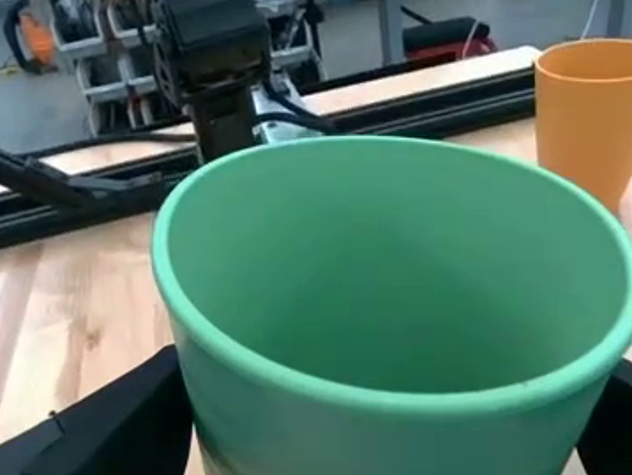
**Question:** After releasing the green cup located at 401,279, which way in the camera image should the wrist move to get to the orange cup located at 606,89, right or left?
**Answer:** Right.

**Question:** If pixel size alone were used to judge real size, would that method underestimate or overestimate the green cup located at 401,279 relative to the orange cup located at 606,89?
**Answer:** Overestimate.

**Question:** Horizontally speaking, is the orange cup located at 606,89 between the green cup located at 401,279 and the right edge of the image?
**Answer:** Yes.

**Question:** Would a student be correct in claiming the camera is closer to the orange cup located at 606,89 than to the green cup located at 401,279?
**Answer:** No.

